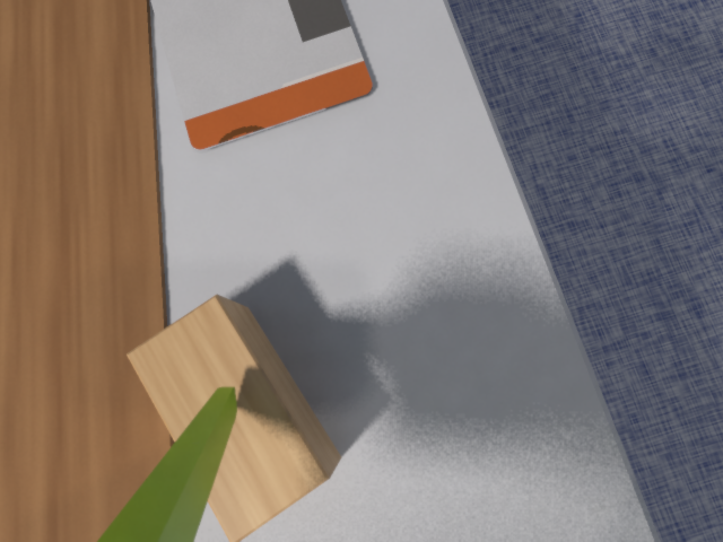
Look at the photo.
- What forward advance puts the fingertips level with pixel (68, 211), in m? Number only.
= 0.052
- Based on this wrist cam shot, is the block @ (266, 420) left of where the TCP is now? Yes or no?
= Yes
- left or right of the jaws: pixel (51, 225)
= left
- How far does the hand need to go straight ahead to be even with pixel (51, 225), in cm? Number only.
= 5.0
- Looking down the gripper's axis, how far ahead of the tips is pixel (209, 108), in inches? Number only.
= 2.6
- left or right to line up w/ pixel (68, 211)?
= left
